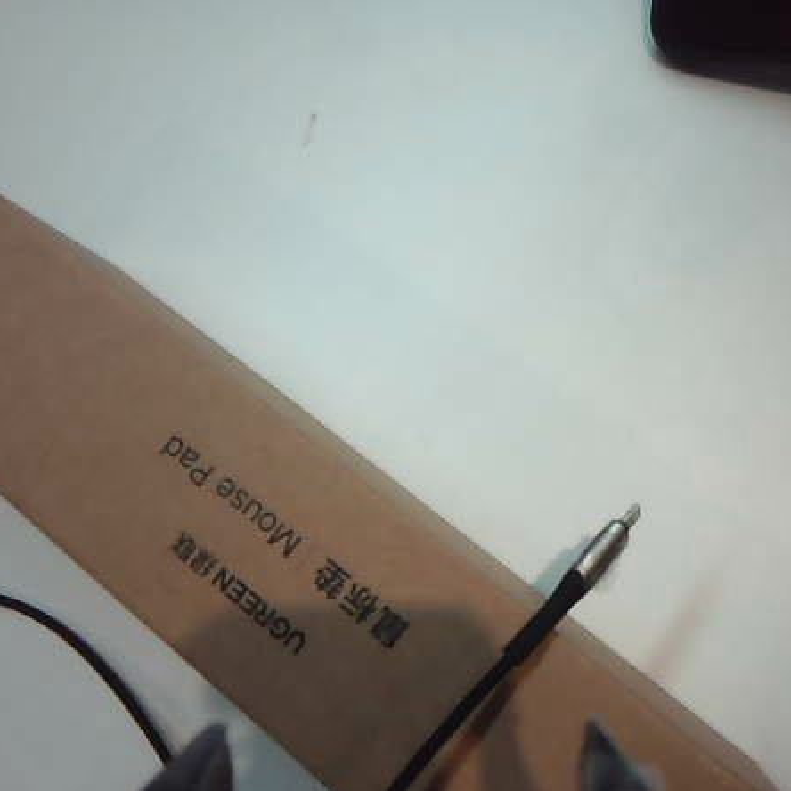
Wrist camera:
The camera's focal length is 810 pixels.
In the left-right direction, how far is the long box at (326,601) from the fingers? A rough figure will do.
Left by 3 centimetres.
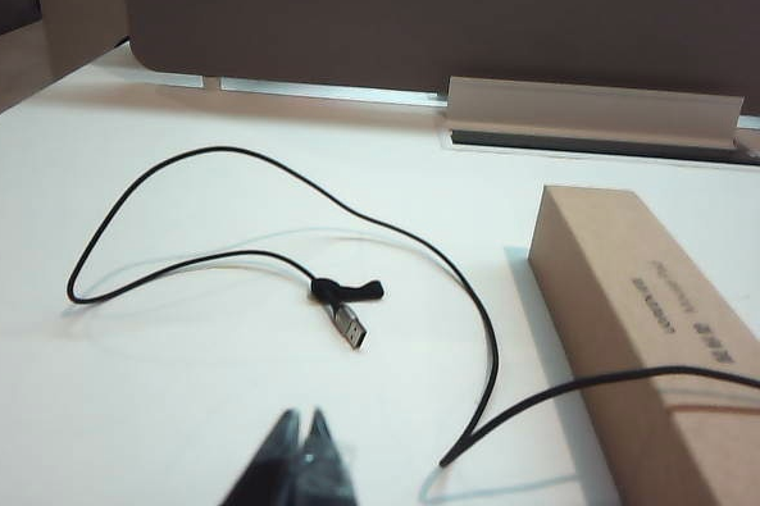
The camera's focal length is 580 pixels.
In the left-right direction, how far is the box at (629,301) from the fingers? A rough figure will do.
Right by 15 centimetres.
